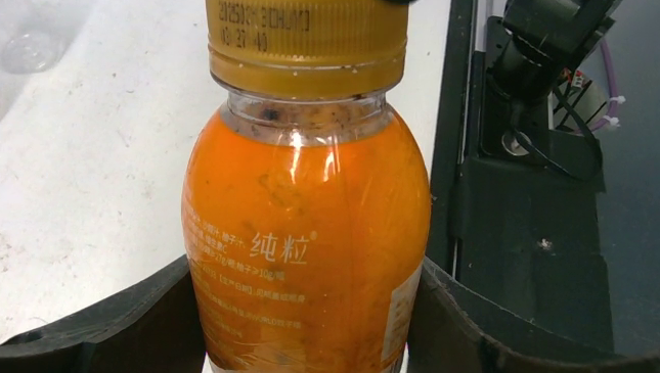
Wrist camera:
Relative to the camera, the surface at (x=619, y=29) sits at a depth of 56 centimeters.
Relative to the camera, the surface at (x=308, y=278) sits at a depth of 9 centimeters.
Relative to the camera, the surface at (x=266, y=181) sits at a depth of 8 centimeters.
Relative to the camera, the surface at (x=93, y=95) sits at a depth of 45 centimeters.
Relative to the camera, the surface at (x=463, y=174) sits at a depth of 43 centimeters.
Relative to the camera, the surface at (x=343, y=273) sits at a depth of 9 centimeters.
